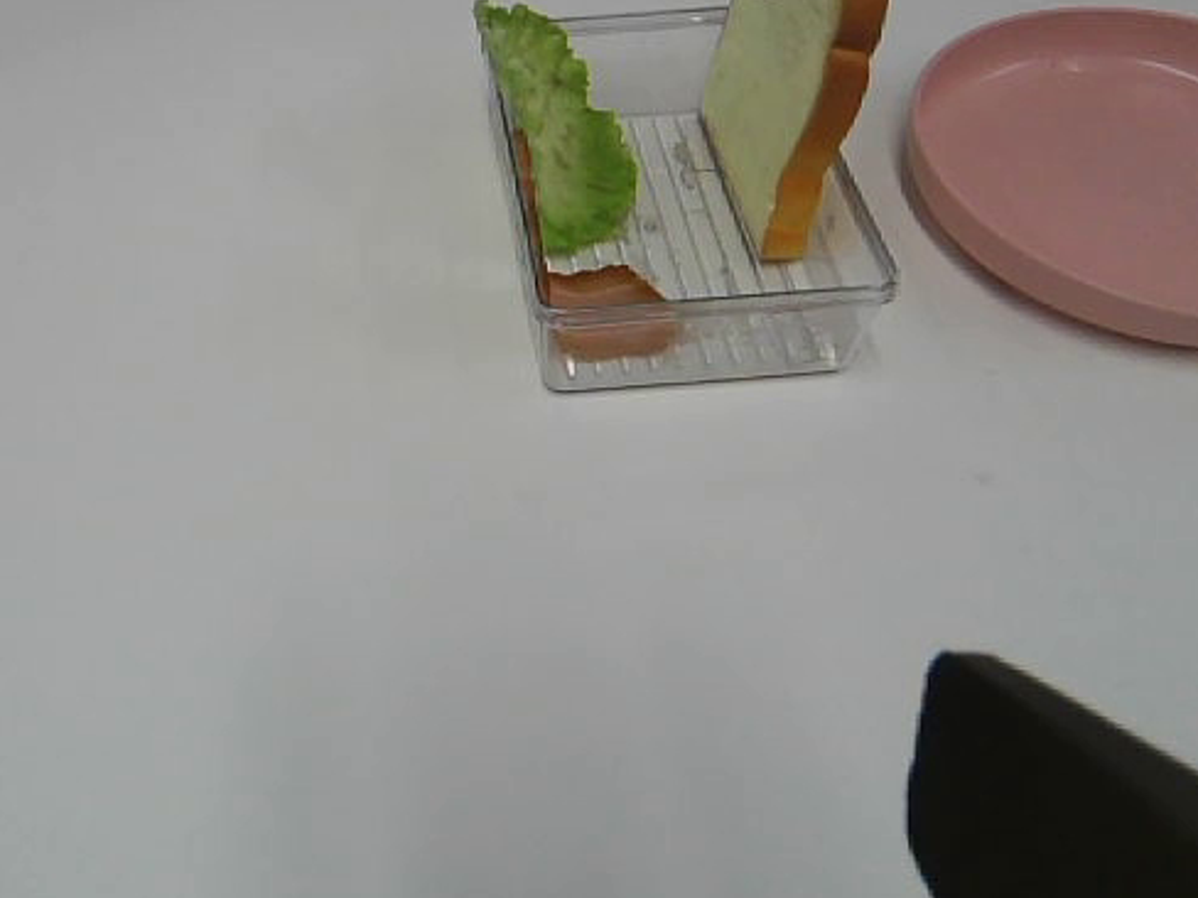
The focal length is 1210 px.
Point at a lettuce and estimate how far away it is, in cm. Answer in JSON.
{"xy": [563, 126], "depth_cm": 53.8}
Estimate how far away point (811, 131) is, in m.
0.468
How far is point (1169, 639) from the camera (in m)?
0.400
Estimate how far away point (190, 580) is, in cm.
42.0
